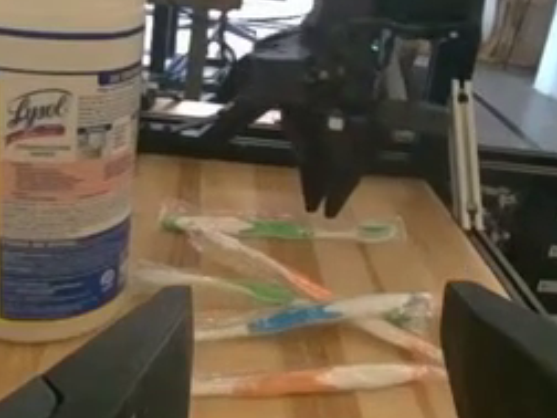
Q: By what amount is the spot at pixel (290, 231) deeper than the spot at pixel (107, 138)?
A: around 211 millimeters
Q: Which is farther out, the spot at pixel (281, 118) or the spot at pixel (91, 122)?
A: the spot at pixel (281, 118)
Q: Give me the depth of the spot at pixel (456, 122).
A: around 682 millimeters
